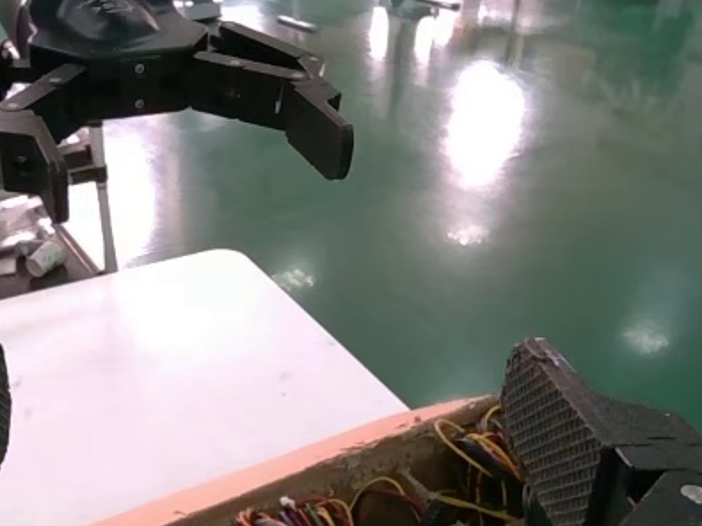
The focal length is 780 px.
foreground pick, the spot at pixel (x=430, y=446) vs the spot at pixel (x=111, y=306):
the spot at pixel (x=430, y=446)
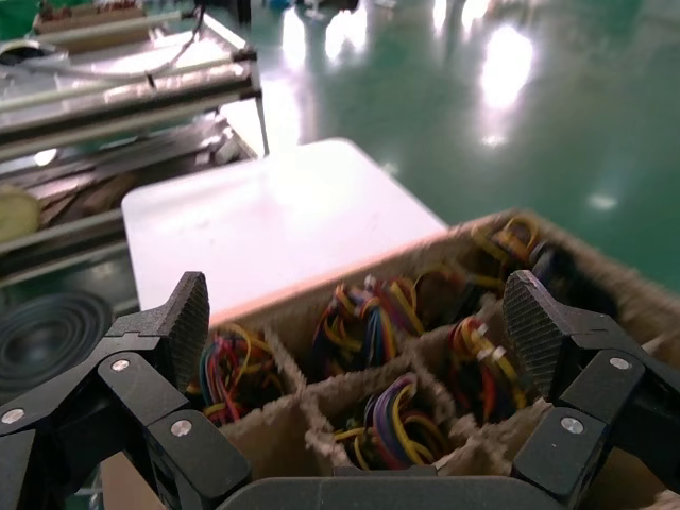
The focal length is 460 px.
foreground pick, the spot at pixel (x=477, y=446) vs the white table at (x=275, y=218):
the spot at pixel (x=477, y=446)
